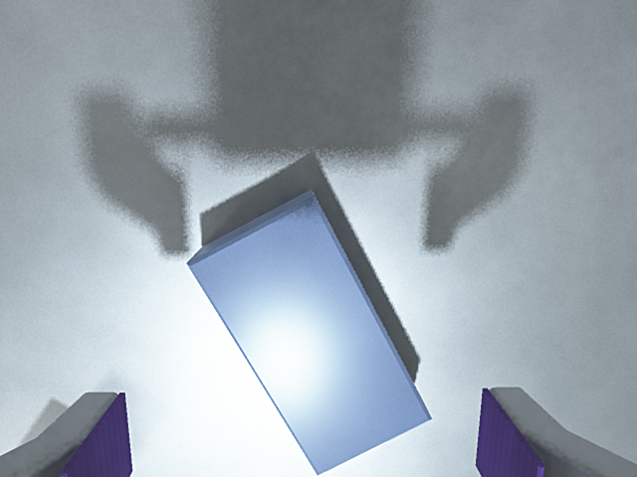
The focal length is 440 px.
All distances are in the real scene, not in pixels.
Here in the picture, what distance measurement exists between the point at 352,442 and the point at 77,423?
0.331 feet

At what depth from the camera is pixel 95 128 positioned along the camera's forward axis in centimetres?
16.0

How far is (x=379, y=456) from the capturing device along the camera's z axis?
0.635ft

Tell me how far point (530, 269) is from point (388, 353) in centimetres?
7.2

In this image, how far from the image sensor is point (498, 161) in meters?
0.170

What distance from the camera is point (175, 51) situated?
6.13 inches

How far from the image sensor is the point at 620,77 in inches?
6.53

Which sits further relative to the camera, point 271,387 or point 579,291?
point 579,291

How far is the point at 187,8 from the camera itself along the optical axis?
15.3 cm

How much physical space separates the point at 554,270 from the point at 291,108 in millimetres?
124

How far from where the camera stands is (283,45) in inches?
6.19

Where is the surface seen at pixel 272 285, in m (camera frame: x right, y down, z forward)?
(-0.016, 0.016, 0.148)

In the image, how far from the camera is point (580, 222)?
177mm

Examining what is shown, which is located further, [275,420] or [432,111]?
[275,420]

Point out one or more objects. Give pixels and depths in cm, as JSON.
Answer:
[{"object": "block", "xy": [310, 333], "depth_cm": 15.2}]

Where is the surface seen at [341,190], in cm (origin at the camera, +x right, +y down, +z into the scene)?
(0.9, -1.9, 16.9)

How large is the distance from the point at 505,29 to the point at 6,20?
0.574 ft
